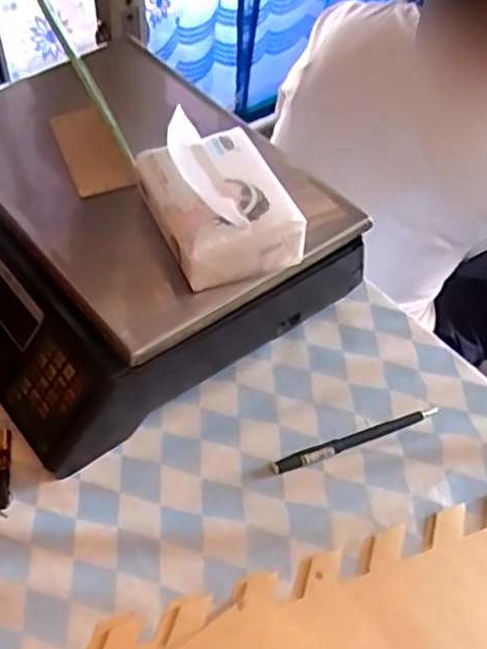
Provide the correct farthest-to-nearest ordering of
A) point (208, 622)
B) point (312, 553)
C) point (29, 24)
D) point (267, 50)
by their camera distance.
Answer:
point (267, 50)
point (29, 24)
point (312, 553)
point (208, 622)

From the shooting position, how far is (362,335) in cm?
61.2

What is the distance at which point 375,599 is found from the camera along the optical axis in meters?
0.451

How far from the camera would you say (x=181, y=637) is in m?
0.414

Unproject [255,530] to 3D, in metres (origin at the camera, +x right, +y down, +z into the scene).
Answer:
(0.009, 0.157, 0.473)

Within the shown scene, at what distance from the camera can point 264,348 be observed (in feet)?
1.904

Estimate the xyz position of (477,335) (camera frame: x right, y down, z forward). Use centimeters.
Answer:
(37.6, 2.9, 112.8)

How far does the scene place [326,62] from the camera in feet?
2.842

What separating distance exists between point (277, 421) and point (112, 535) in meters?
0.167

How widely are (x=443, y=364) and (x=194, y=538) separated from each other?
279 mm

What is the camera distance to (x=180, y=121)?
0.507 m

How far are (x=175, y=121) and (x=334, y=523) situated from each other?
1.057 feet

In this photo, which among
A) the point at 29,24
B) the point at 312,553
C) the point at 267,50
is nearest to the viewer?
the point at 312,553

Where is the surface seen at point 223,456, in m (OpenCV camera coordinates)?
(-0.016, 0.109, 0.512)

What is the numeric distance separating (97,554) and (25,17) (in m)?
1.613

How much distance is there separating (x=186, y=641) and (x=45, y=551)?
12.3 centimetres

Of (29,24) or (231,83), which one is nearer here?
(29,24)

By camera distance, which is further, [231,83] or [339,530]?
[231,83]

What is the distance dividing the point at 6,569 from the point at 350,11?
796 millimetres

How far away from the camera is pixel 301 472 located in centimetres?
50.8

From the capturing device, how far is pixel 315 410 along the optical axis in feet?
1.813

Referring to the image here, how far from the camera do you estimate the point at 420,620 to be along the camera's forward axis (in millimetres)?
444
